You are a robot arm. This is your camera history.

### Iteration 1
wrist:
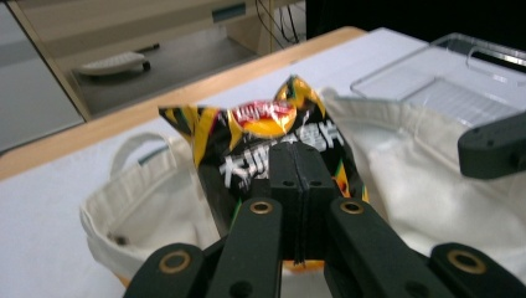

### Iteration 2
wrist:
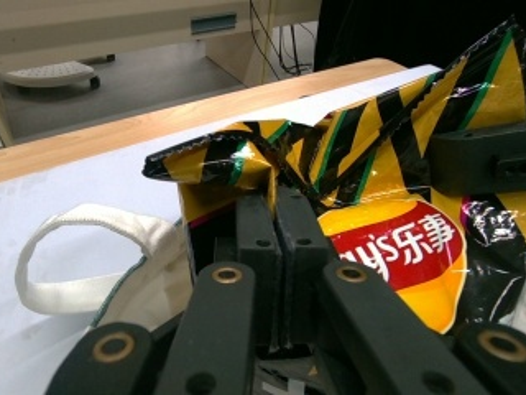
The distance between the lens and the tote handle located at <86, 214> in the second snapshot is 0.177 m.
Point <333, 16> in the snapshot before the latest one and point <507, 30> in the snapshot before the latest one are 0.787 m apart.
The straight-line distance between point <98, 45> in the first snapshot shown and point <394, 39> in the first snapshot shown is 1.232 m.
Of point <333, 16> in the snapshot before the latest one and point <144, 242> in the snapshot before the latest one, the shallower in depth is point <144, 242> in the snapshot before the latest one.
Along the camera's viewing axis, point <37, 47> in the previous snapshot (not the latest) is 1.081 m out.
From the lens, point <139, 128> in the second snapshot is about 0.455 m away.
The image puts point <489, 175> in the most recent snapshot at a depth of 0.140 m.
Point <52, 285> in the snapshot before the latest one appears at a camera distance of 0.255 m.
